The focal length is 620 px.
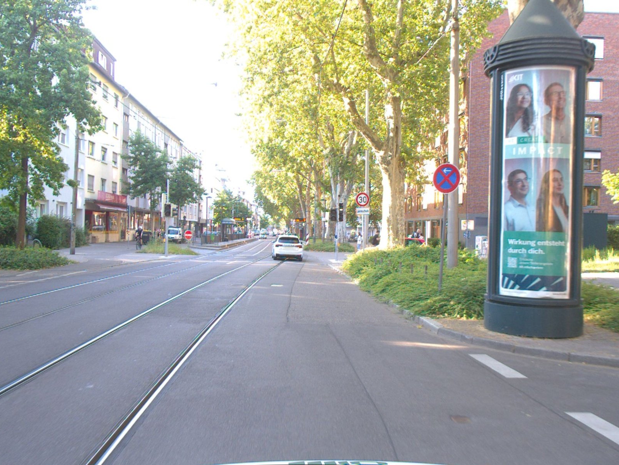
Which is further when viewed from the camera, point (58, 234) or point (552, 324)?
point (58, 234)

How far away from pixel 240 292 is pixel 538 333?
847cm

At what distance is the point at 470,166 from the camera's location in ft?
181

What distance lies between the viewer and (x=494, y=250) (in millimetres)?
10022

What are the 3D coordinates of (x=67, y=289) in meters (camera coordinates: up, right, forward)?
(-1.41, -6.28, 16.14)

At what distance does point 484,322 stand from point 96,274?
14911 mm

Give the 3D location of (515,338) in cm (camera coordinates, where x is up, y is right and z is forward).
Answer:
(-152, 309, 940)

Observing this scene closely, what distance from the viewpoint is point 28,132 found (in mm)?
26301

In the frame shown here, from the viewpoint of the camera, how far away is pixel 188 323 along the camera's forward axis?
1060 cm

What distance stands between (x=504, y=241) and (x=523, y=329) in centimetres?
134

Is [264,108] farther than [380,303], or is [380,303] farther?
[264,108]

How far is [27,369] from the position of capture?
6871 mm

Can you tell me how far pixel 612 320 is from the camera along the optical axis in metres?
10.7

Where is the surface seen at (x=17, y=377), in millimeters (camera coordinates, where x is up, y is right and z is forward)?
(-1441, -3041, 6505)

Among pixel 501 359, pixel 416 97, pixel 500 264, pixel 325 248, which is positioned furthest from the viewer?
pixel 325 248

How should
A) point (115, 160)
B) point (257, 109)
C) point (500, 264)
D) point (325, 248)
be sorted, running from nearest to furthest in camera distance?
point (500, 264)
point (257, 109)
point (325, 248)
point (115, 160)

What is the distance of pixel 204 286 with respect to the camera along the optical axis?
57.4ft

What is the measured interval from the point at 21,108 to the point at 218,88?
11120 millimetres

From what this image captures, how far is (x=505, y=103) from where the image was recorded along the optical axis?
9.85m

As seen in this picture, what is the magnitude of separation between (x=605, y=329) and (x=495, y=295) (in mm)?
1948

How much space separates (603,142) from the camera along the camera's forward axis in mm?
55804

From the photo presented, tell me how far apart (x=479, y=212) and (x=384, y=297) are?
41733 mm

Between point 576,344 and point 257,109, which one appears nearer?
point 576,344
